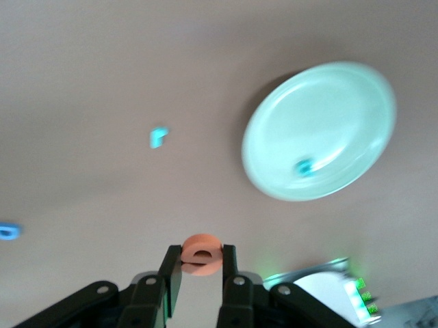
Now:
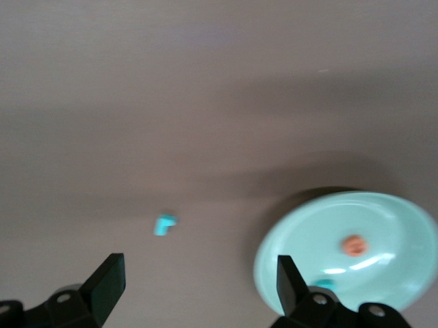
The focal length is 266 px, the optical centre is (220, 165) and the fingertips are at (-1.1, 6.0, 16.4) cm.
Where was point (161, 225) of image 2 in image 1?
[156, 137]
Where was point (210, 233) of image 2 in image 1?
[200, 136]
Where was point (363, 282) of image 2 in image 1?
[340, 152]
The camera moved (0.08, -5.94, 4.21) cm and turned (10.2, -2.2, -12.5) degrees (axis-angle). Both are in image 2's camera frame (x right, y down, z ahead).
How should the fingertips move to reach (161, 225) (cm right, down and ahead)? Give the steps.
In image 1: (156, 137)
Lens distortion: small
With the camera's turn undone = (156, 137) rotated by (-10.2, 2.2, 12.5) degrees = (169, 172)
Disparity in y = 172 - 225 = -53 px
Pixels from centre = 172 - 165 = 7 px
Depth = (focal length * move down - pixels from centre * move ahead) / disparity = (266 * (-5.94) - 7 * 4.21) / (-53) = (-1580.04 - 29.47) / (-53) = -1609.51 / (-53) = 30.4 cm
Right of the camera = (x - centre x) * depth / focal length = (161 - 220) * 30.4 / 266 = -6.7 cm
Down from the camera = (y - centre y) * depth / focal length = (225 - 165) * 30.4 / 266 = 6.9 cm
Offset = (right, down, depth) - fingertips = (-6.7, 6.9, 30.4) - (-1.1, 6.0, 16.4) = (-5.6, 0.9, 14.0) cm
Between the fingers? no
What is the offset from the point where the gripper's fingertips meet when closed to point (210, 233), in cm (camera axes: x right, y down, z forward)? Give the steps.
In image 1: (200, 136)
Lens distortion: small
With the camera's turn undone = (200, 136) rotated by (-10.2, 2.2, 12.5) degrees = (212, 181)
Disparity in y = 181 - 233 = -52 px
Pixels from centre = 181 - 165 = 16 px
Depth = (focal length * move down - pixels from centre * move ahead) / disparity = (266 * (-5.94) - 16 * 4.21) / (-52) = (-1580.04 - 67.36) / (-52) = -1647.4 / (-52) = 31.7 cm
Right of the camera = (x - centre x) * depth / focal length = (210 - 220) * 31.7 / 266 = -1.2 cm
Down from the camera = (y - centre y) * depth / focal length = (233 - 165) * 31.7 / 266 = 8.1 cm
Offset = (right, down, depth) - fingertips = (-1.2, 8.1, 31.7) - (-1.1, 6.0, 16.4) = (-0.1, 2.1, 15.3) cm
Between the fingers? no
